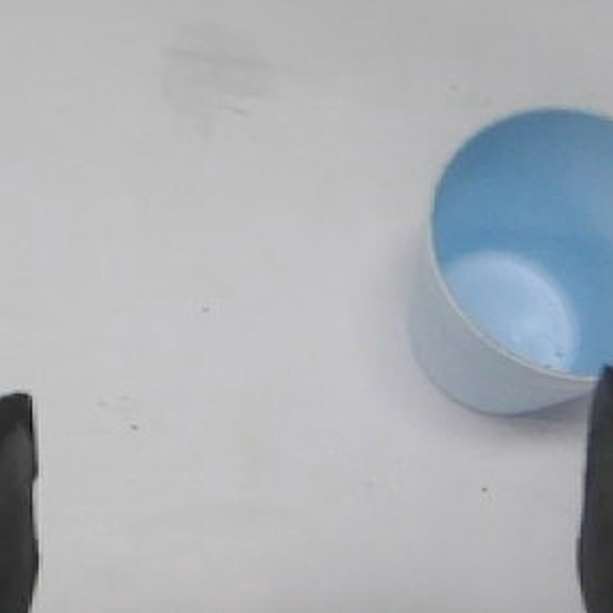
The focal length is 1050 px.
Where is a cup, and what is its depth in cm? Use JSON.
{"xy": [573, 241], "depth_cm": 33.2}
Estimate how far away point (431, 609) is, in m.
0.306
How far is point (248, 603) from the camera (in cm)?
30.2
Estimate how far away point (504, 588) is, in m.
0.310
